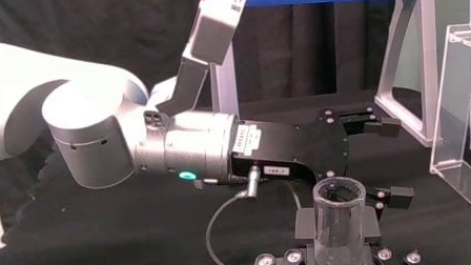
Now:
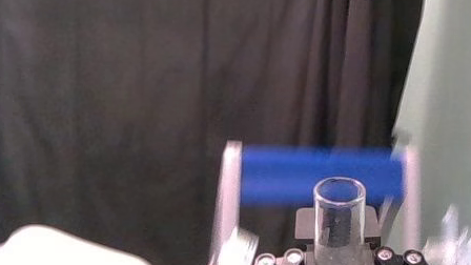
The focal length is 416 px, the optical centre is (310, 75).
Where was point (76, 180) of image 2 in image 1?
hidden
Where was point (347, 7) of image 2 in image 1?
out of view
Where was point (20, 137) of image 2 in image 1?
out of view
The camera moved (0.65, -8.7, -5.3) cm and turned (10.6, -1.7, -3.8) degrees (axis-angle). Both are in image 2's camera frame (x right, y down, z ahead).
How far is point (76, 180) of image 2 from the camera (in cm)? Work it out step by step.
Match in image 1: hidden, so can't triangulate
Estimated depth ≈ 117.9 cm
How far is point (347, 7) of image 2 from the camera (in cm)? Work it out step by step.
Match in image 1: out of view, so can't triangulate
Estimated depth ≈ 100.0 cm
